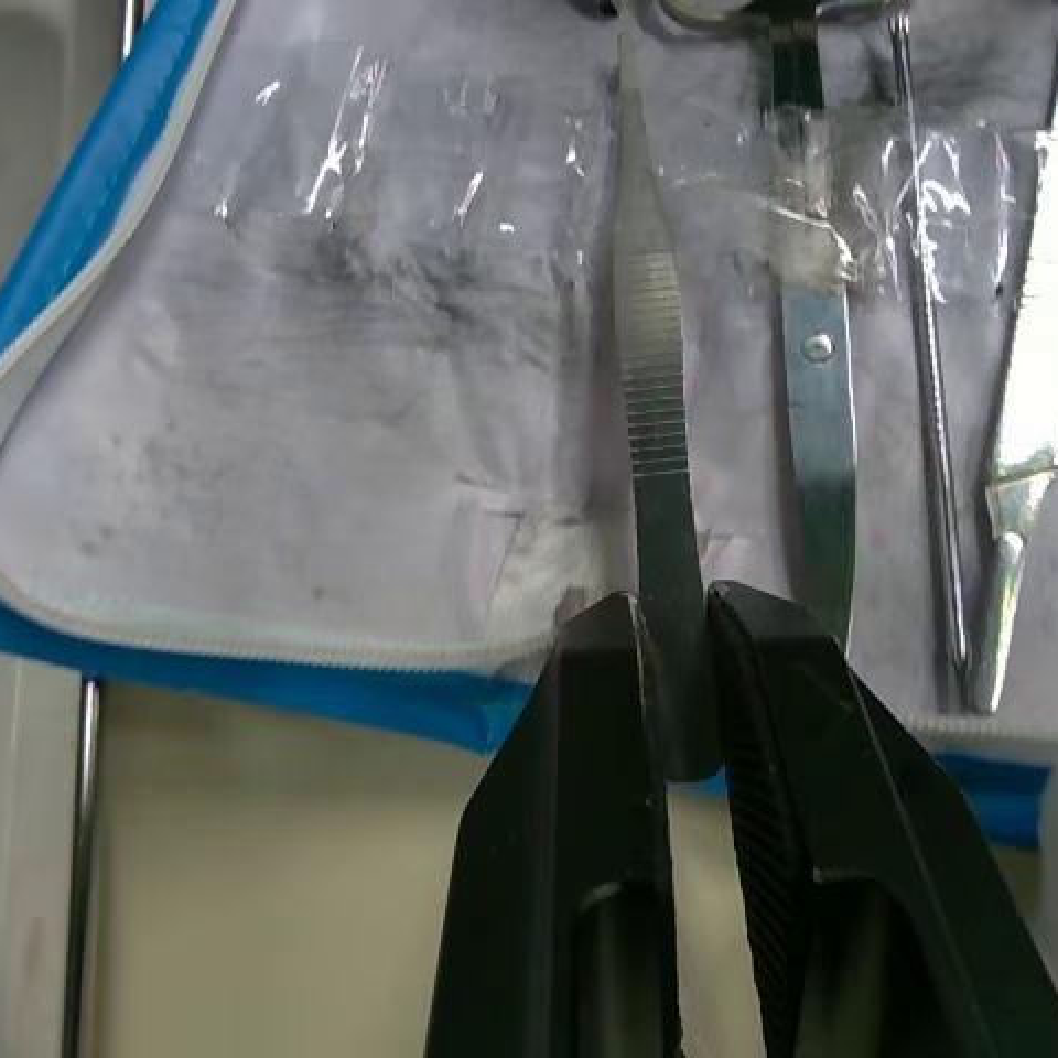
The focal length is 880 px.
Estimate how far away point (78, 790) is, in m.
0.123
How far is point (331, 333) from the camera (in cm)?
12.6
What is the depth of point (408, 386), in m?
0.122
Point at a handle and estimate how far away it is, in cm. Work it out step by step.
Location: (1001, 605)
Edges: (981, 713), (1014, 533)
Apparent span = sqrt((1014 - 981)**2 + (713 - 533)**2) = 183 px
Actual span ~ 2.3 cm
Distance = focal length * actual span / apparent span = 880 * 2.3 / 183 = 11.1 cm
